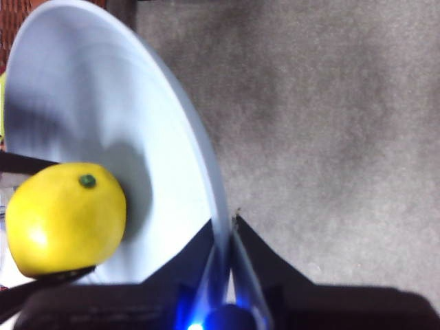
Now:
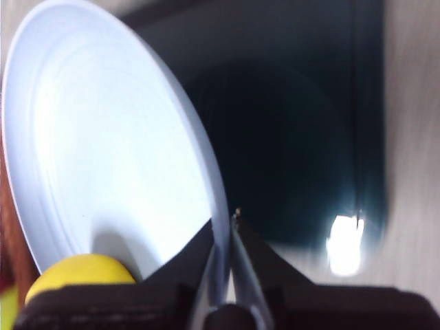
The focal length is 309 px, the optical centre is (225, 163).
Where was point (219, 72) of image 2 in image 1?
out of view
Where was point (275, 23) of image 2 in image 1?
out of view
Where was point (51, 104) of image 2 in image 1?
out of view
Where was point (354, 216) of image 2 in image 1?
out of view
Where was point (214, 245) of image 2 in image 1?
on the gripper
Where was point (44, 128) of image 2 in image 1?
out of view
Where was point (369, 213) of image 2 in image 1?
out of view
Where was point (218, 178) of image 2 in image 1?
moved
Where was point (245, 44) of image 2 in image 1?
out of view
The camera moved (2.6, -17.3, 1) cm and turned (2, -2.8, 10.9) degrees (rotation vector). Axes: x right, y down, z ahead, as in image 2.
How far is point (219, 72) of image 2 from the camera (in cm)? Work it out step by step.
Same point in image 1: out of view, so can't triangulate
Depth by eye ~ 19.2 cm
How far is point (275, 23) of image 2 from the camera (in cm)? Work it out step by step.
Same point in image 1: out of view, so can't triangulate
Depth by eye ~ 17.0 cm
